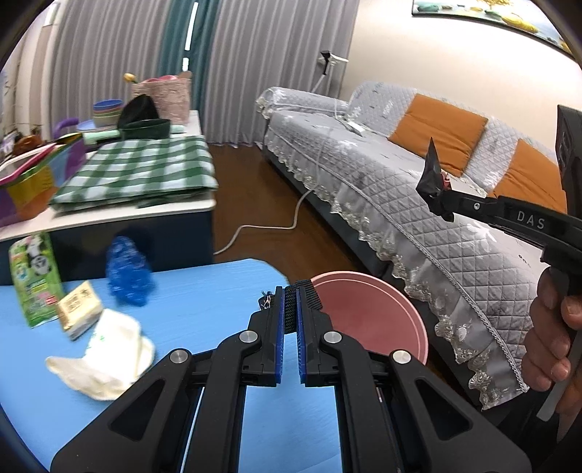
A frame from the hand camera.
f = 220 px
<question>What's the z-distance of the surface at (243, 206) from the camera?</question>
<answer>approx. 104.7 centimeters</answer>
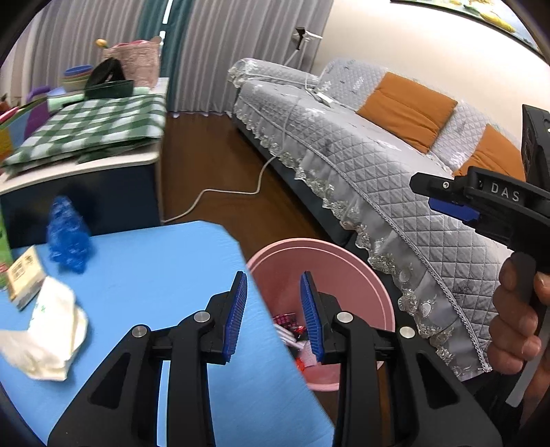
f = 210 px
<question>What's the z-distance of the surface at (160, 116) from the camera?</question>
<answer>approx. 23.6 centimeters</answer>
